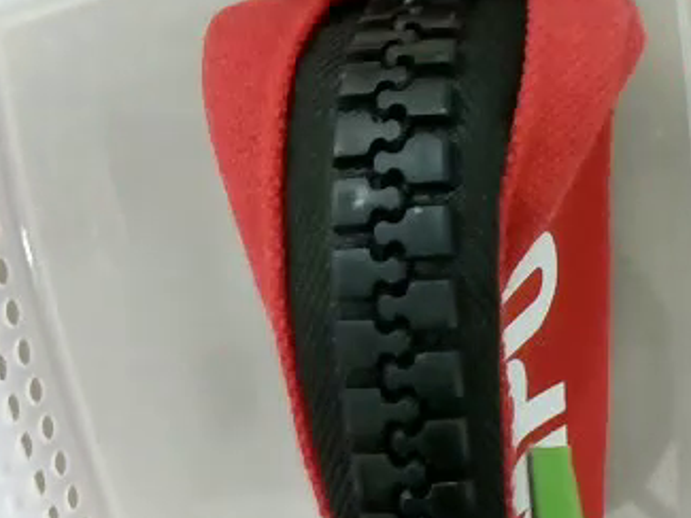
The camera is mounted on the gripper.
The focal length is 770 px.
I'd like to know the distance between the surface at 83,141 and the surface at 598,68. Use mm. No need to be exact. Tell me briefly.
Approximately 148 mm.
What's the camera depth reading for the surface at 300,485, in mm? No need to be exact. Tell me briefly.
Approximately 218 mm.
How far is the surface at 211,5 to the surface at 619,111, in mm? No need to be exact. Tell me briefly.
approx 104 mm
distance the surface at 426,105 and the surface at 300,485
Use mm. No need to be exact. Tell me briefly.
Around 163 mm, point to point.
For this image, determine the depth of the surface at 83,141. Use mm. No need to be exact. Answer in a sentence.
Its depth is about 202 mm.
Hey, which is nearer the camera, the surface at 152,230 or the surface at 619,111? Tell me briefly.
The surface at 619,111, it seems.
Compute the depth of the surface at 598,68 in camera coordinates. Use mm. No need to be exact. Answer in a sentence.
Its depth is about 98 mm.
